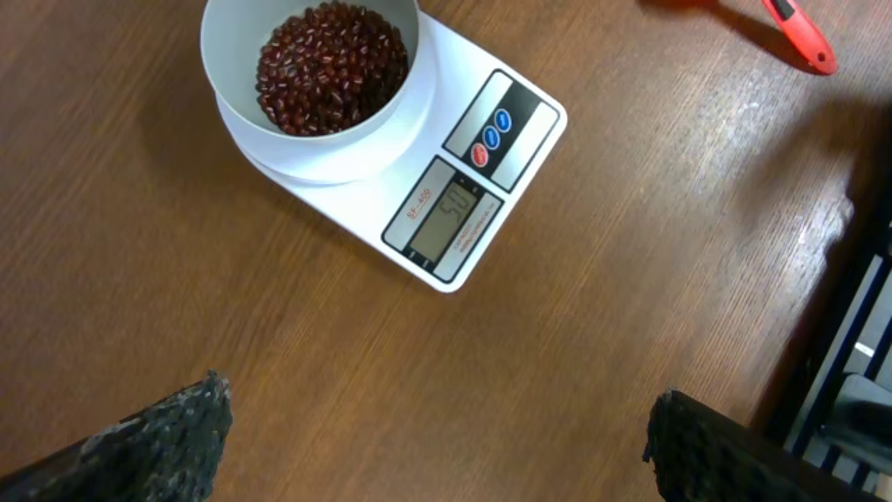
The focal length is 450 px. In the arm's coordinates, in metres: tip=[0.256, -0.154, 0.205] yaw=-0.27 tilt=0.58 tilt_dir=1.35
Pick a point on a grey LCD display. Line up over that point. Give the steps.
Grey LCD display: pixel (448, 216)
Going straight down, the gripper lands at: (454, 342)
Gap right in the image ~ -0.005 m
Gap up in the image ~ 0.083 m
Image right, in the arm's axes = (cos(yaw), sin(yaw)) = (cos(-0.27), sin(-0.27)) = (0.964, -0.267)
Image up, in the arm's axes = (-sin(yaw), cos(yaw)) = (0.267, 0.964)
Move = gap right * image right + gap up * image up = -0.005 * (0.964, -0.267) + 0.083 * (0.267, 0.964) = (0.017, 0.081) m
Target = tip + move = (0.256, -0.154) + (0.017, 0.081) = (0.273, -0.073) m
Length of the move = sqrt(0.017**2 + 0.081**2) = 0.083 m
Lined up already (within 0.02 m)? 0.083 >= 0.02, so no
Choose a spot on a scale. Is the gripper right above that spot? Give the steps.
Scale: pixel (450, 159)
Going straight down, the gripper lands at: (454, 342)
Gap right in the image ~ -0.003 m
Gap up in the image ~ 0.120 m
Image right, in the arm's axes = (cos(yaw), sin(yaw)) = (cos(-0.27), sin(-0.27)) = (0.964, -0.267)
Image up, in the arm's axes = (-sin(yaw), cos(yaw)) = (0.267, 0.964)
Move = gap right * image right + gap up * image up = -0.003 * (0.964, -0.267) + 0.120 * (0.267, 0.964) = (0.029, 0.116) m
Target = tip + move = (0.256, -0.154) + (0.029, 0.116) = (0.285, -0.038) m
Length of the move = sqrt(0.029**2 + 0.116**2) = 0.120 m
Lined up (within 0.02 m)? 0.120 >= 0.02, so no
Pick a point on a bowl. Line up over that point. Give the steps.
Bowl: pixel (240, 21)
Going straight down, the gripper lands at: (454, 342)
Gap right in the image ~ -0.130 m
Gap up in the image ~ 0.192 m
Image right, in the arm's axes = (cos(yaw), sin(yaw)) = (cos(-0.27), sin(-0.27)) = (0.964, -0.267)
Image up, in the arm's axes = (-sin(yaw), cos(yaw)) = (0.267, 0.964)
Move = gap right * image right + gap up * image up = -0.130 * (0.964, -0.267) + 0.192 * (0.267, 0.964) = (-0.074, 0.220) m
Target = tip + move = (0.256, -0.154) + (-0.074, 0.220) = (0.182, 0.066) m
Length of the move = sqrt((-0.074)**2 + 0.220**2) = 0.232 m
Lined up already (within 0.02 m)? 0.232 >= 0.02, so no
